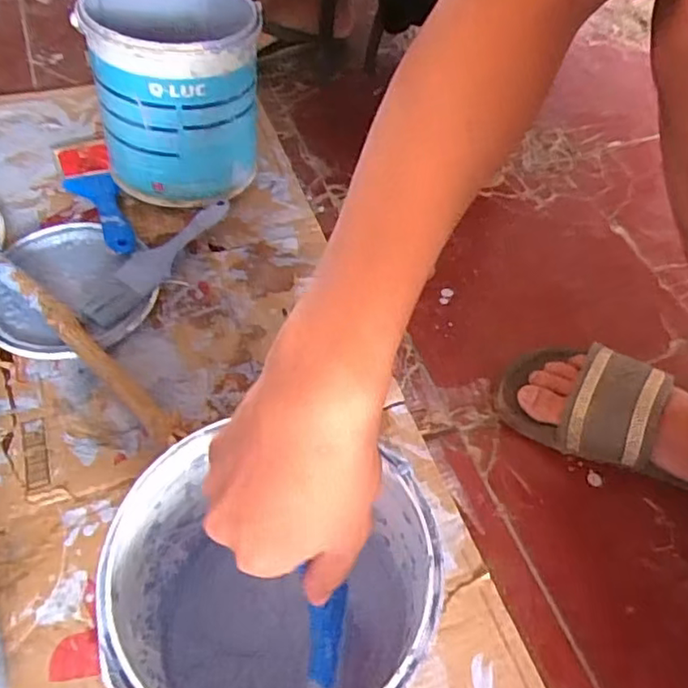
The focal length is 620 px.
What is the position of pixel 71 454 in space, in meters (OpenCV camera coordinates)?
(-0.242, 0.098, 0.560)

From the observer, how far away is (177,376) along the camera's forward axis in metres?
0.611

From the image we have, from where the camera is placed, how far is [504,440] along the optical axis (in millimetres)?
594

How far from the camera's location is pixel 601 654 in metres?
0.487

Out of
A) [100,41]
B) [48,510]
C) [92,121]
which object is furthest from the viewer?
[92,121]

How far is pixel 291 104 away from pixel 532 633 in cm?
74.5

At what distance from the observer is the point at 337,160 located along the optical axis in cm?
82.1

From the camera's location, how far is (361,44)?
97.1 centimetres

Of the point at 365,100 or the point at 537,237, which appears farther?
the point at 365,100

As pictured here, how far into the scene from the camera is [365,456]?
261 millimetres

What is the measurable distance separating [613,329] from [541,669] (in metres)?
0.368

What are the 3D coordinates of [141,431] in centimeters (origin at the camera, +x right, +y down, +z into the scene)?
(-18.5, 8.0, 57.2)

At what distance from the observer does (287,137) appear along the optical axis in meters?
0.850

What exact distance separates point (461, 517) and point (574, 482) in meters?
0.116

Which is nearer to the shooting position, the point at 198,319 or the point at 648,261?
the point at 198,319

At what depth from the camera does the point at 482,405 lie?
611 mm

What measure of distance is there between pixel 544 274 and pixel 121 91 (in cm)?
50.3

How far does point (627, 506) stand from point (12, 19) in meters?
1.146

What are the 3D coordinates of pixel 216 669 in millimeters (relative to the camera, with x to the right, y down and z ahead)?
(-90, 231, 446)

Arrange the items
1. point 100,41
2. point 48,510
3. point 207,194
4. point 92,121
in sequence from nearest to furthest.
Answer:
point 48,510, point 100,41, point 207,194, point 92,121

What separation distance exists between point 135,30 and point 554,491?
0.695m

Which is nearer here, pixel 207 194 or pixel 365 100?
pixel 207 194

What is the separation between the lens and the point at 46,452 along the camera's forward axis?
0.559 metres
